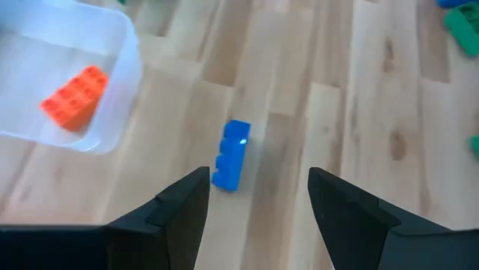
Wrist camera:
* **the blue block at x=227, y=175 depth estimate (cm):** 21.8
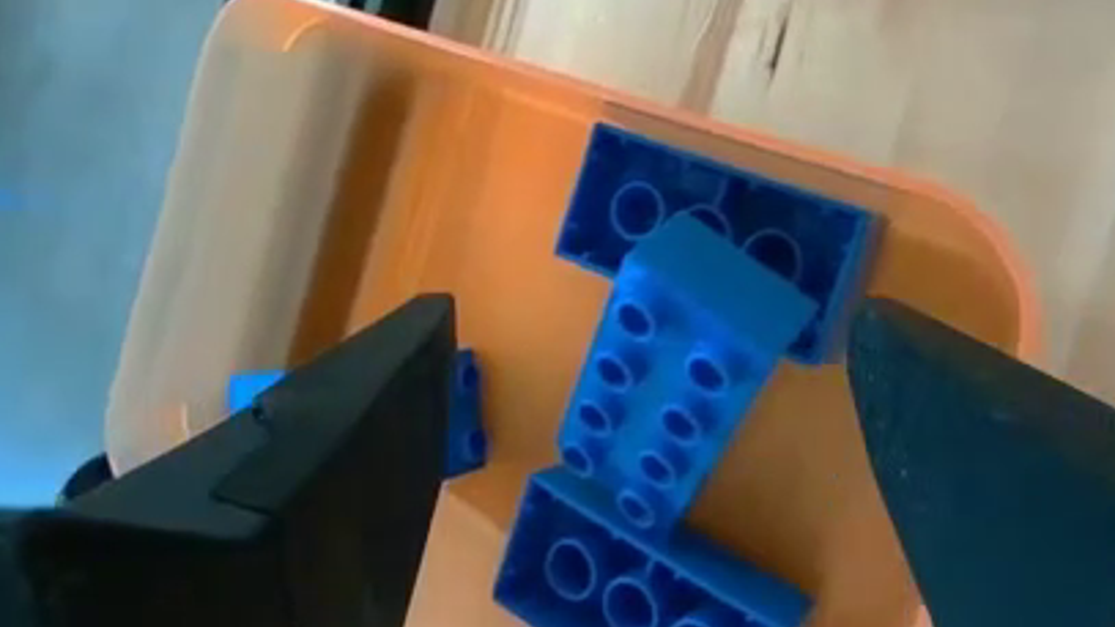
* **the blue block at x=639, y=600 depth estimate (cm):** 19.2
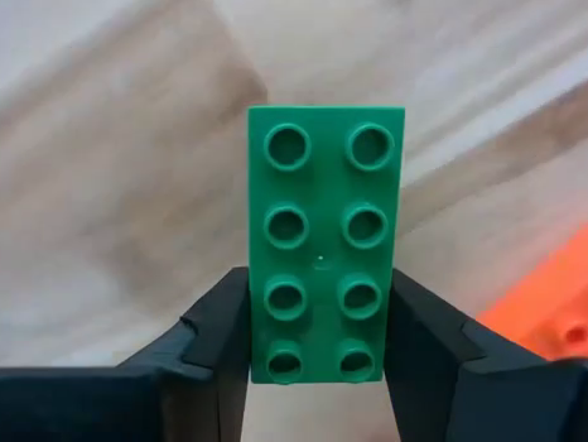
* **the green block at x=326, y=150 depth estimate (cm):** 8.1
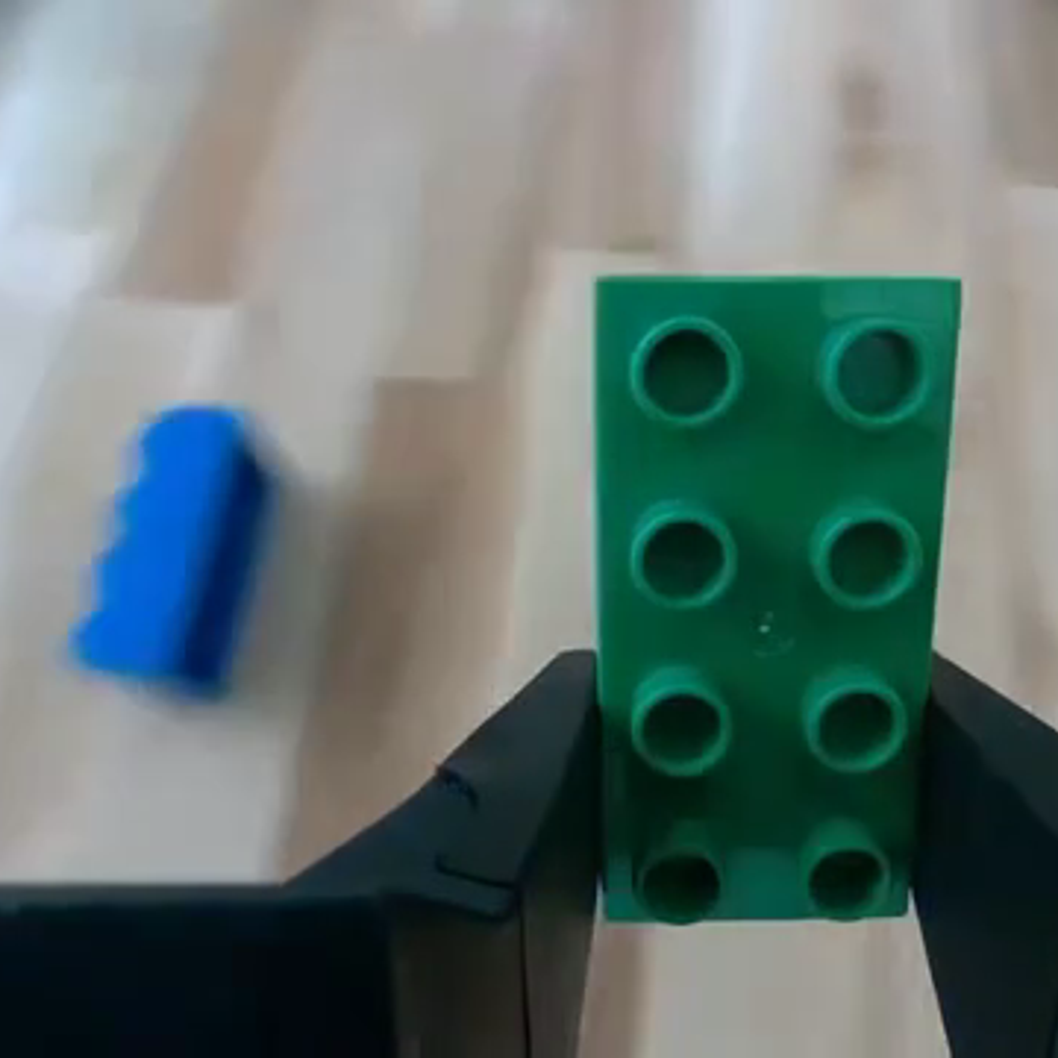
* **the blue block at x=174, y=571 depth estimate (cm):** 21.1
